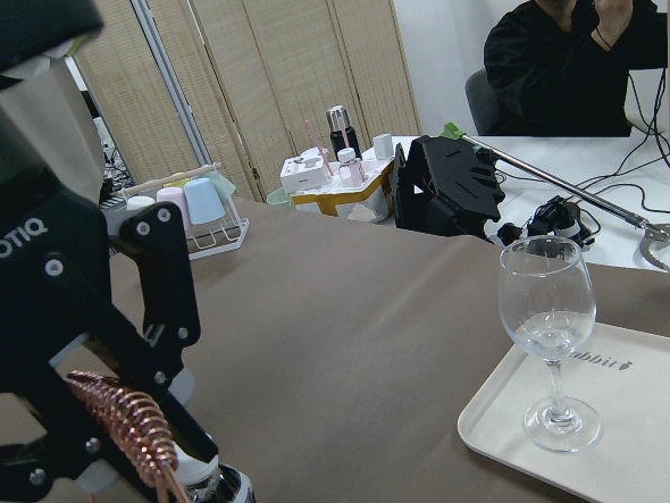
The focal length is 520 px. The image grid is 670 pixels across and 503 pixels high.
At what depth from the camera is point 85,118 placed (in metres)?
1.82

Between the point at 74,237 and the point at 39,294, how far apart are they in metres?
0.02

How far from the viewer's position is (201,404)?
2.338 feet

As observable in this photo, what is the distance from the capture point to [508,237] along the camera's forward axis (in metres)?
0.99

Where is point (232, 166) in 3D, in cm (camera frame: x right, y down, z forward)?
(-38.3, -31.8, 195.3)

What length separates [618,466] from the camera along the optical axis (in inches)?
18.36

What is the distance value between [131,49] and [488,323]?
1.57 meters

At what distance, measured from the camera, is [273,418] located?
64.8cm

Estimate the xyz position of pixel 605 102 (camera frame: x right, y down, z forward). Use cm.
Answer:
(74.0, -40.7, 144.7)

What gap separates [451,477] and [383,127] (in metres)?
2.27

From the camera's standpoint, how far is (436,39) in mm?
2912

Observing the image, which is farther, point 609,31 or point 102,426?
point 609,31

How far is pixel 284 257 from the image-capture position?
1.03 meters

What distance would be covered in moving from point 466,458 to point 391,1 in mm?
2455

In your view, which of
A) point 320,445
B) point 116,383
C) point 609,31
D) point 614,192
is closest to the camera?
point 116,383

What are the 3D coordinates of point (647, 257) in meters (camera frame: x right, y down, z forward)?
(0.508, 0.009, 0.859)

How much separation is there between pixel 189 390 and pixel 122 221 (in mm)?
72

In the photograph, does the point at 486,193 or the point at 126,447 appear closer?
the point at 126,447

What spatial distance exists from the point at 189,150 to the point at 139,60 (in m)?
0.34

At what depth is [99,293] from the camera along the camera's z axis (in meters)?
0.18

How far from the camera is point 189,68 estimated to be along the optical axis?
1781 mm

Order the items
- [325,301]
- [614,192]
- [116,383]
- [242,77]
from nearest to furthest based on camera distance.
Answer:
[116,383] < [325,301] < [614,192] < [242,77]

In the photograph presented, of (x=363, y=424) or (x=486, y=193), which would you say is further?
(x=486, y=193)
